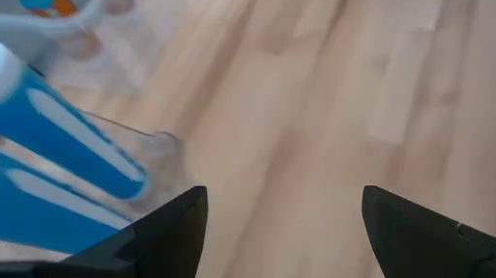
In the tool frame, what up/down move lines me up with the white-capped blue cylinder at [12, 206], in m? down by 0.04
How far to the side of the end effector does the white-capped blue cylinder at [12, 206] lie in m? left by 0.15
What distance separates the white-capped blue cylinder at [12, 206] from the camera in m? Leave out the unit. 0.18
